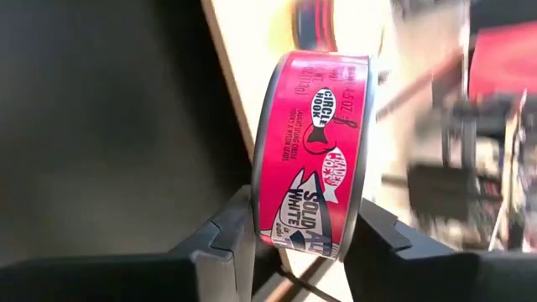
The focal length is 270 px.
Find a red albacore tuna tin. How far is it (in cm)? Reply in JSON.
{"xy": [308, 176], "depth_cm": 7.4}
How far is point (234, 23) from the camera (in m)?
0.194
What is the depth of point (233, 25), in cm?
19.3
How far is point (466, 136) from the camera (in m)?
2.867
